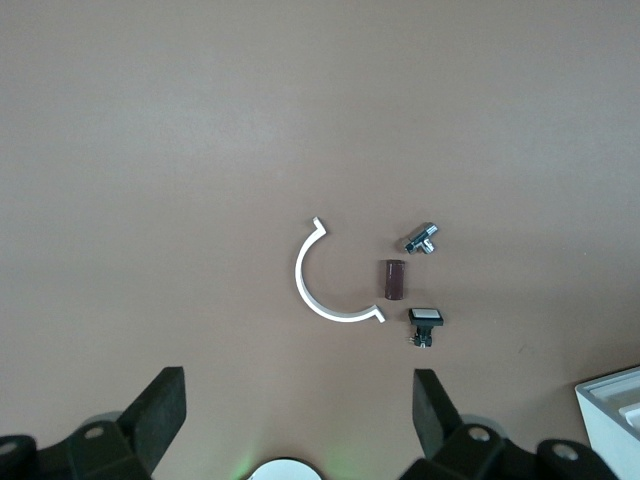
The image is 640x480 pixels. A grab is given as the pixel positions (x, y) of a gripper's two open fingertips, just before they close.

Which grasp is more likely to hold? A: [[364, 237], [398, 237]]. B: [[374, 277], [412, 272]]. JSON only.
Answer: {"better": "B", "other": "misses"}

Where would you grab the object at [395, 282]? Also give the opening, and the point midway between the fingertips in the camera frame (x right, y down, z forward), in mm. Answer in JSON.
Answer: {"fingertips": [[378, 277], [407, 278]], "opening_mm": 47, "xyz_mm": [114, 55, 631]}

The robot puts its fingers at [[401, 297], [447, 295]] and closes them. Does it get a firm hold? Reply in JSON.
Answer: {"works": false, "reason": "misses"}

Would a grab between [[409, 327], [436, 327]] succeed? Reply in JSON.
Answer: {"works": true}

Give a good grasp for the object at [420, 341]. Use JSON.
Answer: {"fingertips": [[406, 329], [445, 310]]}

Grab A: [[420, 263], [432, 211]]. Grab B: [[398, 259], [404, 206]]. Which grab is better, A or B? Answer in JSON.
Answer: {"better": "A", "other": "slips"}

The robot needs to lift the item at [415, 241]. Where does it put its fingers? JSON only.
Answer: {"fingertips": [[412, 227], [433, 254]]}

